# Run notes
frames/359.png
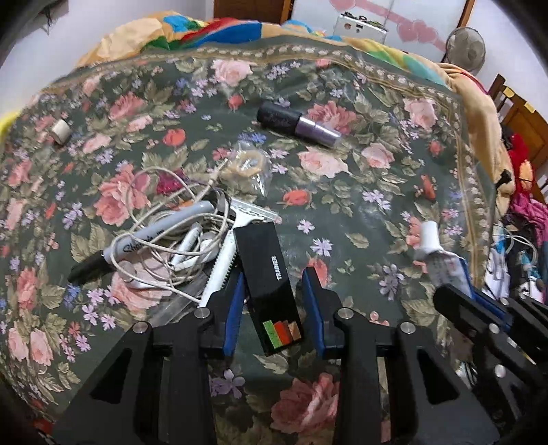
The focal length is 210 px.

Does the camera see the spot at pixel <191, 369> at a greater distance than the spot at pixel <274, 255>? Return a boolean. False
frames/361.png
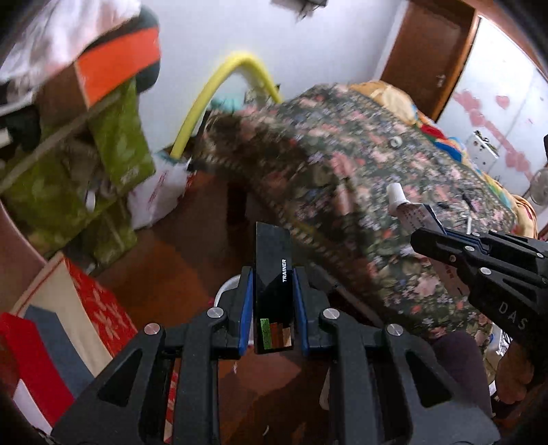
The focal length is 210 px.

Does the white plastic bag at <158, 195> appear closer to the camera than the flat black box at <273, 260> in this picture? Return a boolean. False
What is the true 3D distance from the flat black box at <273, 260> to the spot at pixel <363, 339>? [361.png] About 66 millimeters
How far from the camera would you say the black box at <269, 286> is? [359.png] About 108 millimeters
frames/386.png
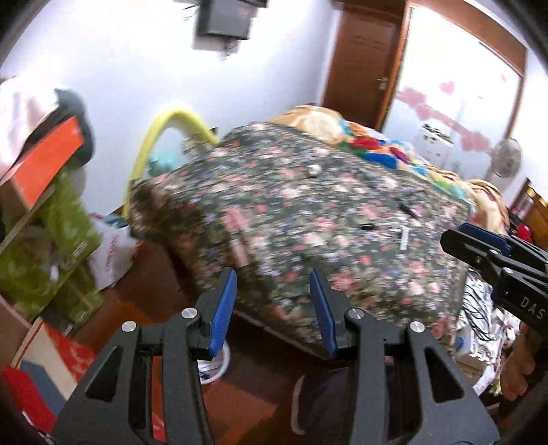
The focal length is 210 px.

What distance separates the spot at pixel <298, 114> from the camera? About 865 millimeters
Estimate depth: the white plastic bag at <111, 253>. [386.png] About 672 millimeters
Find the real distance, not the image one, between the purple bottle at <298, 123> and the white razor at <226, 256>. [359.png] About 143 millimeters
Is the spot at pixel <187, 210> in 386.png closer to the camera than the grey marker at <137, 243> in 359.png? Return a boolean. False
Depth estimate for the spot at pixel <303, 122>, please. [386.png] About 826 millimeters
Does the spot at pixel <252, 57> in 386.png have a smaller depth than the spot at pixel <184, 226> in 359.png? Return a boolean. False
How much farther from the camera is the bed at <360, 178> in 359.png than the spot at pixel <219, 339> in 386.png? 105 millimeters
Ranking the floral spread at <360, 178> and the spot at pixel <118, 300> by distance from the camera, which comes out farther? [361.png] The spot at pixel <118, 300>
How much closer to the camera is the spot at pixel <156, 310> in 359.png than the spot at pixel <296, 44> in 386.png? 1446 millimeters
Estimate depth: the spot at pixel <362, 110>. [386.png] About 2402 millimeters
